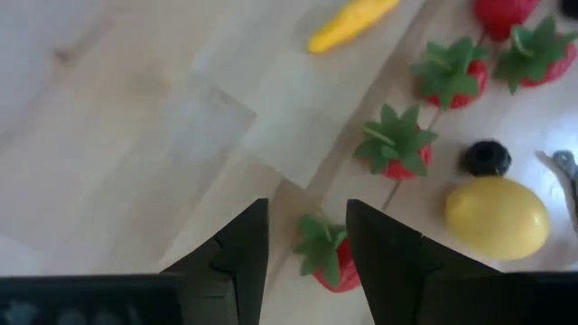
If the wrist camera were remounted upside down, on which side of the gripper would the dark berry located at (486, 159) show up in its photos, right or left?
Left
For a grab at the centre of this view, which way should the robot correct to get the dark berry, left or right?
Right
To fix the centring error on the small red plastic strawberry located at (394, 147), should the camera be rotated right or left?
Right
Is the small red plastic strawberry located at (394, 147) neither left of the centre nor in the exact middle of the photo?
Yes
